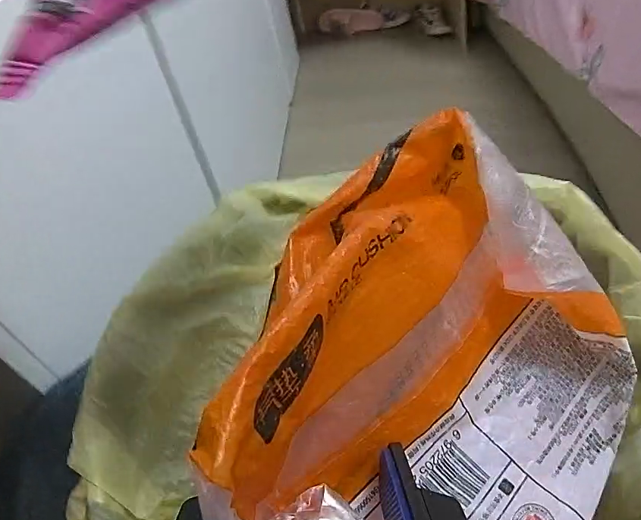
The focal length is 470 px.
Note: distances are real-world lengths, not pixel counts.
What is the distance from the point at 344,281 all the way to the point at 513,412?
66mm

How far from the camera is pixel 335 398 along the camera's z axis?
0.10 m

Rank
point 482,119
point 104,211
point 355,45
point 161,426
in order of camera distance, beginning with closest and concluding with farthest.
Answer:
point 161,426 → point 104,211 → point 482,119 → point 355,45

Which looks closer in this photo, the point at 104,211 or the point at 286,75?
the point at 104,211

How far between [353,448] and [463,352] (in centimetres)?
4.2

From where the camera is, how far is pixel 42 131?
0.976 ft

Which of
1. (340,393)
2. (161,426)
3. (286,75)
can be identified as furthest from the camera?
(286,75)

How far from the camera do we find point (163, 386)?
0.519 feet

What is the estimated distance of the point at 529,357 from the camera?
0.422ft

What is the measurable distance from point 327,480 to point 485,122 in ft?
3.75

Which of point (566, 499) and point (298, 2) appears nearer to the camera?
point (566, 499)

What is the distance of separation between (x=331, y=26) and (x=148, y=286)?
67.53 inches

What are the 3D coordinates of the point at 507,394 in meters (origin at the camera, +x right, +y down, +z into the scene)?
(0.054, 0.037, 0.123)

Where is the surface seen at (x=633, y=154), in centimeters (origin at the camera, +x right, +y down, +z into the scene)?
(51.8, -20.2, 64.9)

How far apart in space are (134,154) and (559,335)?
1.385 ft

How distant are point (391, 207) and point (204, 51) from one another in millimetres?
638

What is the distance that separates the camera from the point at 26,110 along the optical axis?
0.912 feet

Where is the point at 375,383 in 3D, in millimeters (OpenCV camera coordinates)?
(13, 29, 106)

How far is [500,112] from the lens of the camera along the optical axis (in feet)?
3.63

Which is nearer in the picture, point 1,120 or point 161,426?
point 161,426

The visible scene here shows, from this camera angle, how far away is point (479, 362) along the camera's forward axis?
4.87 inches

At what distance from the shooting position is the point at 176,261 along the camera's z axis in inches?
7.29

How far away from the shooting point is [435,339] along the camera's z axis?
116 millimetres
